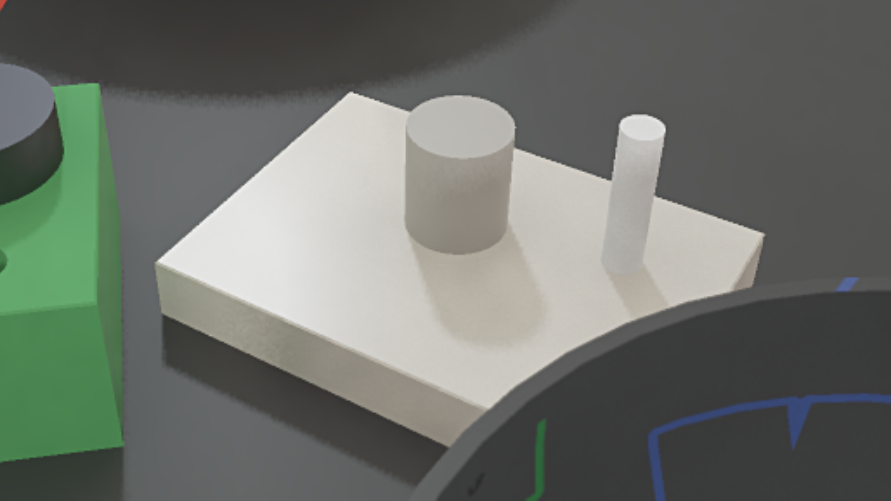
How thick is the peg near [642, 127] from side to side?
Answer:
10 mm
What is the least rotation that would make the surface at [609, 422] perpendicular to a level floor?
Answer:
6°
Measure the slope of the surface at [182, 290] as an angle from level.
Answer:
90°
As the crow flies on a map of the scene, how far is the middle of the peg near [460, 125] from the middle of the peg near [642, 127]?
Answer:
41 mm
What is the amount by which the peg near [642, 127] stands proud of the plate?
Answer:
38 mm
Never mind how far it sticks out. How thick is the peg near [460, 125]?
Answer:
25 mm
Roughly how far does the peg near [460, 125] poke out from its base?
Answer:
28 mm
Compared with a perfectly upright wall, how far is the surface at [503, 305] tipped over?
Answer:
90°
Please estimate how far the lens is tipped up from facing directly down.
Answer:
49°
